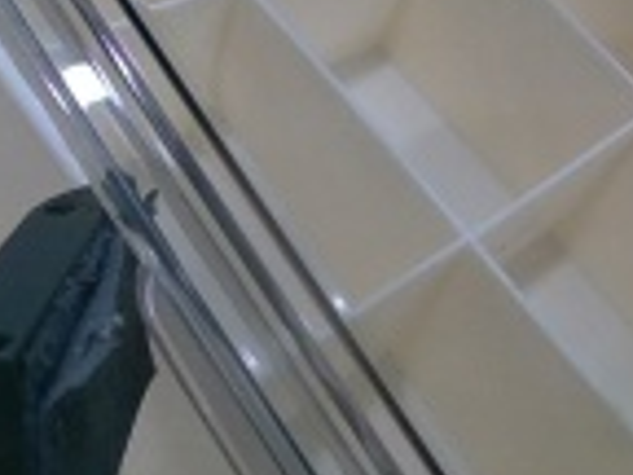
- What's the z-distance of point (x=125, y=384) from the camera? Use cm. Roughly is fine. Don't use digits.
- nine centimetres
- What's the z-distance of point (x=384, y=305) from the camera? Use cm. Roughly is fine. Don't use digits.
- fifteen centimetres
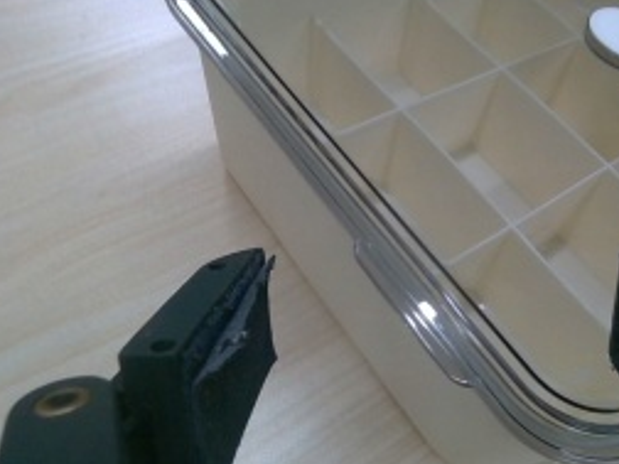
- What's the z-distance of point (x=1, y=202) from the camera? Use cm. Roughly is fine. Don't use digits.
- twenty-three centimetres
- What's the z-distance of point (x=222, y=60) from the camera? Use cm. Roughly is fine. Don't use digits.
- seventeen centimetres
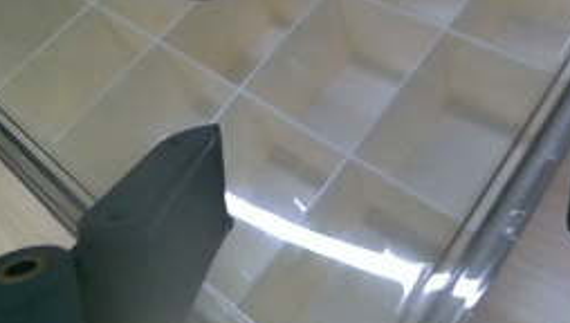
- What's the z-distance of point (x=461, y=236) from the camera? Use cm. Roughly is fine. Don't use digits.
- eleven centimetres
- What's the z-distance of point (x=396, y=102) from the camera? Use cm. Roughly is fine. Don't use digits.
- eighteen centimetres
